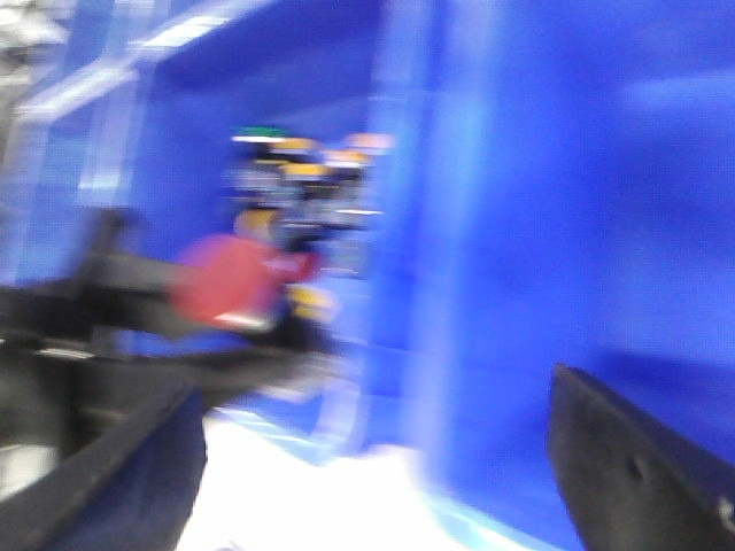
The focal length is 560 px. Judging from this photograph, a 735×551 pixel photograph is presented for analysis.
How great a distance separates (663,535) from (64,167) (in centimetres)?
103.9

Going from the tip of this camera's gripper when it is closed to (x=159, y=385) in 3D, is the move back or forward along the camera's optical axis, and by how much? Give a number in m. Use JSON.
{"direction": "forward", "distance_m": 0.096}

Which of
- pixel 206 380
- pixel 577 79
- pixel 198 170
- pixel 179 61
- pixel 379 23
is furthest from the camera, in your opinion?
pixel 198 170

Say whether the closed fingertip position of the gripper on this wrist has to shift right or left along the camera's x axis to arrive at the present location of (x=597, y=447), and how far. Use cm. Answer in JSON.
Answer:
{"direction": "right", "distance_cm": 3.6}

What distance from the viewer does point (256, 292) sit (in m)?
0.209

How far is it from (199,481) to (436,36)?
28.9cm

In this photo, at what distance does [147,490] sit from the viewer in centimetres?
9.1

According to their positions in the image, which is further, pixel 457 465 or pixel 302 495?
pixel 302 495

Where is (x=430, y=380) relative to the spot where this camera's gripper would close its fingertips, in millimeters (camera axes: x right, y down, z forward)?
(27, 22, 141)

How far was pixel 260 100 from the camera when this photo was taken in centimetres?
63.0

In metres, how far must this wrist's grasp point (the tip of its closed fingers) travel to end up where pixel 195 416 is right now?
0.036

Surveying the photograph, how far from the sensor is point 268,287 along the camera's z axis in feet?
0.701

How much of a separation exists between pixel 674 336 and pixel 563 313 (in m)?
0.072

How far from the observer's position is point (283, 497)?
483 millimetres

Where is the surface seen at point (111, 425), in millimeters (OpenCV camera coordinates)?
(-92, 60, 209)

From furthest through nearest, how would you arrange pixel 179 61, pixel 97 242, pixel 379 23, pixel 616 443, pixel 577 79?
pixel 179 61 → pixel 379 23 → pixel 577 79 → pixel 97 242 → pixel 616 443

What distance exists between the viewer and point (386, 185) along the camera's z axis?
0.304m

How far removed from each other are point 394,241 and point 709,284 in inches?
7.44

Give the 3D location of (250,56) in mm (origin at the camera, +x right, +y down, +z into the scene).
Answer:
(-107, -195, 538)

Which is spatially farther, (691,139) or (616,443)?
(691,139)

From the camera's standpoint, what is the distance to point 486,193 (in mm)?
278

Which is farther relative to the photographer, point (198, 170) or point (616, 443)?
point (198, 170)

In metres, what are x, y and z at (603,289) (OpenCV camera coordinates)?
(0.154, 0.018, 0.366)

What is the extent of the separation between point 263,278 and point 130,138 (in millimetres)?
483

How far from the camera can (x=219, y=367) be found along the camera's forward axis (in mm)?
219

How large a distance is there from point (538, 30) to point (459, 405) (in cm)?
20.2

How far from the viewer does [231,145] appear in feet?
2.247
